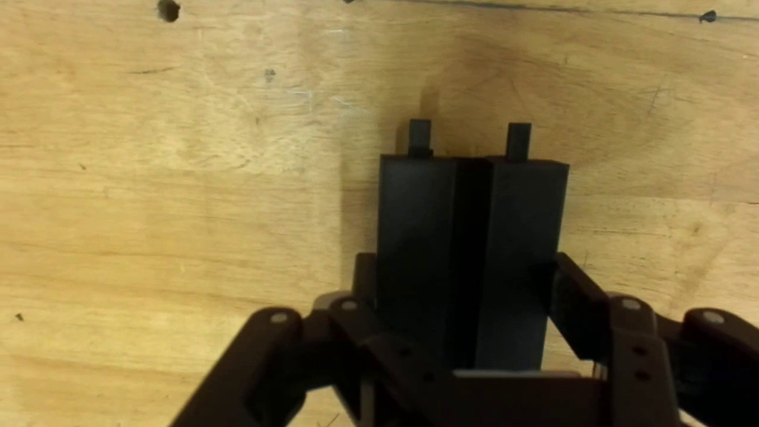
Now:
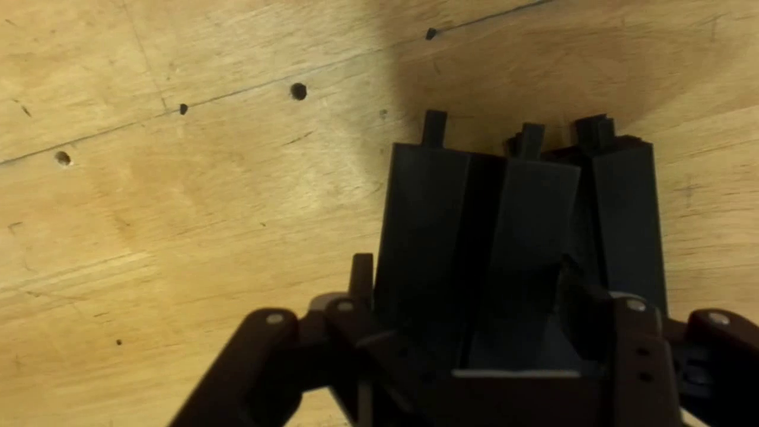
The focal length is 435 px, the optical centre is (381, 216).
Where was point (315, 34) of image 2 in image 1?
out of view
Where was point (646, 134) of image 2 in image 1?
hidden
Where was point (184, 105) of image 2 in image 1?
out of view
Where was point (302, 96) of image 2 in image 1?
[172, 18]
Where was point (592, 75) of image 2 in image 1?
[518, 110]
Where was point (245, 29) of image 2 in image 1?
out of view
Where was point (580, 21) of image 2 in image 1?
[521, 43]
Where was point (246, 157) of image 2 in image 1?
[78, 73]
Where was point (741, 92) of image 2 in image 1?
[660, 180]
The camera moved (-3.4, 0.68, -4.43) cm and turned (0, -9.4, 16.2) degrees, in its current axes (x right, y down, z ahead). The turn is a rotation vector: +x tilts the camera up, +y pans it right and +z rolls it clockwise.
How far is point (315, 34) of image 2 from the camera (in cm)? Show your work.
In image 1: out of view, so can't triangulate
Depth by eye ≈ 23.3 cm
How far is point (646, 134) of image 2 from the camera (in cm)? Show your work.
In image 1: hidden, so can't triangulate
Depth by eye ≈ 22.9 cm
